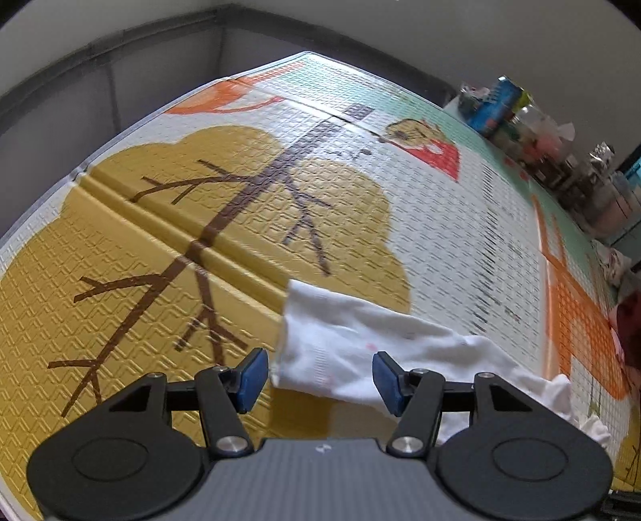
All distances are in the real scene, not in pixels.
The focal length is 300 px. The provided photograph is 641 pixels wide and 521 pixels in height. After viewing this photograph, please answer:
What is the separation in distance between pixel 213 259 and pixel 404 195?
0.214m

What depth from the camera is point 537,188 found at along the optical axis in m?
0.543

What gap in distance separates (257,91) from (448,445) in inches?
18.97

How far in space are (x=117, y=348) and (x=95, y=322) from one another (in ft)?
0.098

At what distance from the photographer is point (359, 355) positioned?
191 mm

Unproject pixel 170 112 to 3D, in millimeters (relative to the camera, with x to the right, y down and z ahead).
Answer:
(-204, -207, 341)

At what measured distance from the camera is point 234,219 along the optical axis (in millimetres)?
249

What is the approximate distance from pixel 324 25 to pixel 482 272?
1416mm

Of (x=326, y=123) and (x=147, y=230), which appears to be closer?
(x=147, y=230)

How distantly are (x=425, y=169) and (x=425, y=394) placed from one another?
0.348 m

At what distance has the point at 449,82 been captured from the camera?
3.557 feet

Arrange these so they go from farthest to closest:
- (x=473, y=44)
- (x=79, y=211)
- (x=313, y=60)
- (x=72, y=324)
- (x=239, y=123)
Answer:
1. (x=473, y=44)
2. (x=313, y=60)
3. (x=239, y=123)
4. (x=79, y=211)
5. (x=72, y=324)

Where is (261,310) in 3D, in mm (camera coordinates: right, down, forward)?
(-42, 35, 207)

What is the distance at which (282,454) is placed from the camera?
0.053 m

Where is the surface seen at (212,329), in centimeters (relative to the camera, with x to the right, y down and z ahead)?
(-7.3, 4.6, 18.9)

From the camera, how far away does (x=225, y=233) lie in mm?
238

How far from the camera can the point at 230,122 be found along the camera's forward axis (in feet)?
1.121

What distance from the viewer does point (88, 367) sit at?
0.151 meters

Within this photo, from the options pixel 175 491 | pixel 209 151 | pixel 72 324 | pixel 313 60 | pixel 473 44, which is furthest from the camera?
pixel 473 44

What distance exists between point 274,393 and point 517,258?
339 mm

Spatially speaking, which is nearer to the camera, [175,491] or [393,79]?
[175,491]

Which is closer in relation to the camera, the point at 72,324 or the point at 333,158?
the point at 72,324

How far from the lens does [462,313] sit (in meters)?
0.252
